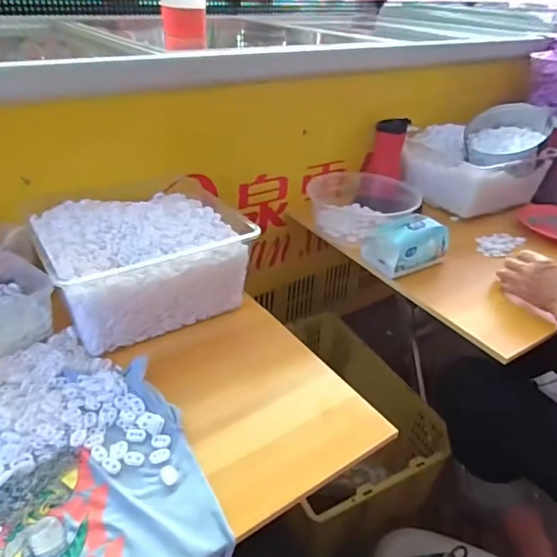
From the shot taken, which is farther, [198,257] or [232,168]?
[232,168]

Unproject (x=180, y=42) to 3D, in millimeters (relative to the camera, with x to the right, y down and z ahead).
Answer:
(-243, -582, 1123)

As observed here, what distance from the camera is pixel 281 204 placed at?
3.576 ft

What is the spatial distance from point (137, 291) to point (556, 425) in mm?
724

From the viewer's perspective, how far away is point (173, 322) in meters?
0.695

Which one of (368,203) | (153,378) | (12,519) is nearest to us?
(12,519)

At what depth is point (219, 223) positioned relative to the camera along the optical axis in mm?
756

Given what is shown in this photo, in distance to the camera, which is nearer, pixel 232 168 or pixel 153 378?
pixel 153 378

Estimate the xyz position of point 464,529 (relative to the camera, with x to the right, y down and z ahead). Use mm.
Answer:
(397, 535, 969)

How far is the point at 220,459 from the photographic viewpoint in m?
0.529

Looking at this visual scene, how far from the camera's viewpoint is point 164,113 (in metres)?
1.357

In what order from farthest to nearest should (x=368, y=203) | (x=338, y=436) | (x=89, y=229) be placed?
1. (x=368, y=203)
2. (x=89, y=229)
3. (x=338, y=436)

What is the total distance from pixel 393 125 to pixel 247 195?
0.399 metres

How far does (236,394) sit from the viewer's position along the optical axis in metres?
0.619

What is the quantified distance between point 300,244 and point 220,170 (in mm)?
542

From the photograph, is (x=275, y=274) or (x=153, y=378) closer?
(x=153, y=378)

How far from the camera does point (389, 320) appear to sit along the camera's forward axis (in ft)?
3.826

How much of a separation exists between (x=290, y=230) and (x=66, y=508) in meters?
0.818

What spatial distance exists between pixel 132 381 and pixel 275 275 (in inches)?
27.11

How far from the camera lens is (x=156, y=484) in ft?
1.597

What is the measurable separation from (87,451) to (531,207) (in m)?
1.139

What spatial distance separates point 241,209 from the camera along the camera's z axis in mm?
1038

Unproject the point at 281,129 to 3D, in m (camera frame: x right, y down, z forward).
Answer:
(0.009, -0.520, 1.587)
